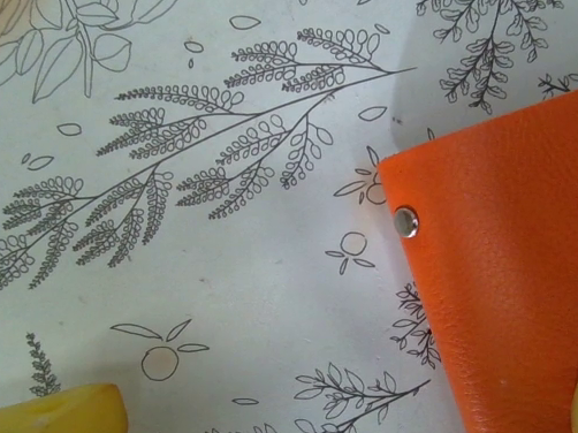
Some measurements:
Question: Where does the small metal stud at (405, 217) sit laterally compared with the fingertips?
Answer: Right 1.2 centimetres.

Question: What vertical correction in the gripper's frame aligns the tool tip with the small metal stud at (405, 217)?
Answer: Up 3.5 centimetres.

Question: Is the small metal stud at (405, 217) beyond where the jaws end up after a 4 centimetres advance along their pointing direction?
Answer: No.

